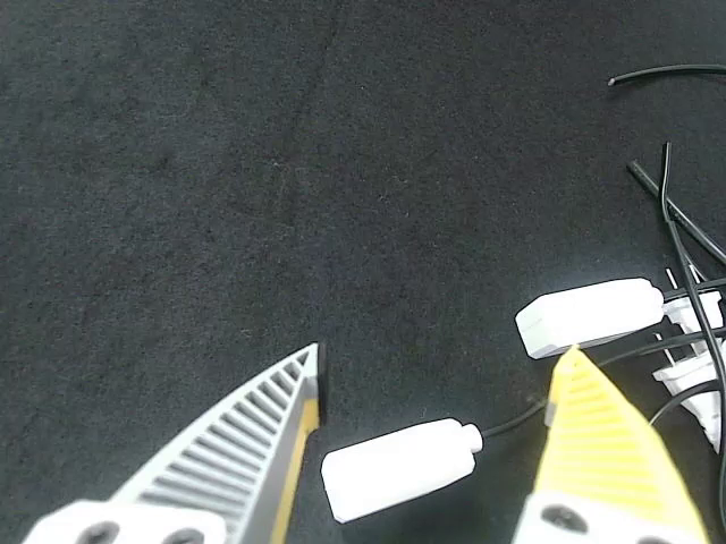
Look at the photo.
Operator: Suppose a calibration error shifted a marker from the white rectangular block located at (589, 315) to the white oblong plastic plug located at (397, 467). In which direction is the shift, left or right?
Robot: left
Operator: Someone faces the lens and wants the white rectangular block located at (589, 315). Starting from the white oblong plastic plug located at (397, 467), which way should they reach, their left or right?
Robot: left
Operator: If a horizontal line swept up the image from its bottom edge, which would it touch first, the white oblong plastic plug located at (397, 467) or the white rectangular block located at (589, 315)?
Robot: the white oblong plastic plug
